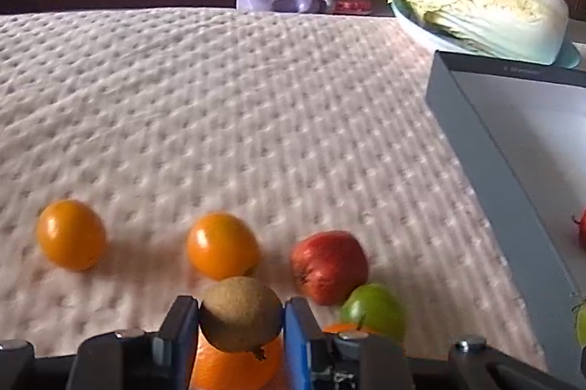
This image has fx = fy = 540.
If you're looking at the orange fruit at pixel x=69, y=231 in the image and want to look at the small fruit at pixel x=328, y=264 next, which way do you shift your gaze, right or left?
Right.

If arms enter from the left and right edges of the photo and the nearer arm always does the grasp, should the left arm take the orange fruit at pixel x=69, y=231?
Yes.

